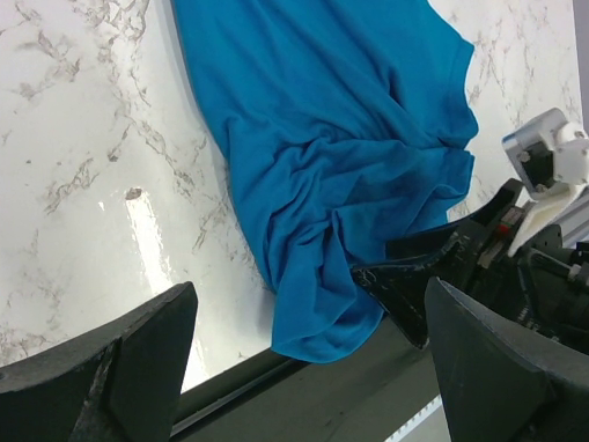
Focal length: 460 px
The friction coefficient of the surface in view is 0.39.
In terms of depth, which comes first from the camera: pixel <113, 134> or pixel <271, 212>?
=> Pixel <113, 134> is nearer.
Depth reading at pixel <0, 260>?
=> Depth: 24.9 cm.
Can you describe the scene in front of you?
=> A crumpled blue piece of fabric lies on a pale surface with a marble-like pattern. A black and silver mechanical device reaches in from the right and touches the fabric. Two dark gripper fingers show at the lower left and lower right, and a bright reflection shines on the surface at the left.
Please tell me the depth of the shirt located at <318, 127> as seen from the camera.
=> I'd say 36.2 cm.
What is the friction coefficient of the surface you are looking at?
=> The friction coefficient of the surface is 0.39.
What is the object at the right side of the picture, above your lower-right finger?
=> It is a black and silver mechanical device that looks like another robot gripper.
how far between pixel <345, 36> and the shirt located at <318, 127>
=> About 8.5 cm apart.
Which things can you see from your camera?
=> I can see a blue cloth, a pale marble-patterned surface, a black and silver mechanical device, and two dark gripper fingers.
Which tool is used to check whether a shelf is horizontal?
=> A spirit level
